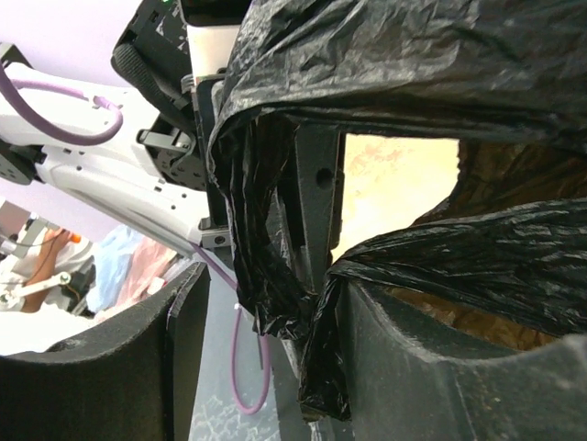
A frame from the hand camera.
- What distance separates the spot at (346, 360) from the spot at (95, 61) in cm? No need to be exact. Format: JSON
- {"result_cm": 66}
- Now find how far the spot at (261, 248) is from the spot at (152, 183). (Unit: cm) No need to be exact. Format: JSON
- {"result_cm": 32}
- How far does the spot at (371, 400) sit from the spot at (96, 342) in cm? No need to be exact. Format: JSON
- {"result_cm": 7}
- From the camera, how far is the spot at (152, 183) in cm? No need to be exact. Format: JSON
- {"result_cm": 43}
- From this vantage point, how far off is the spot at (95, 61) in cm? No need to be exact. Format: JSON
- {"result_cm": 62}
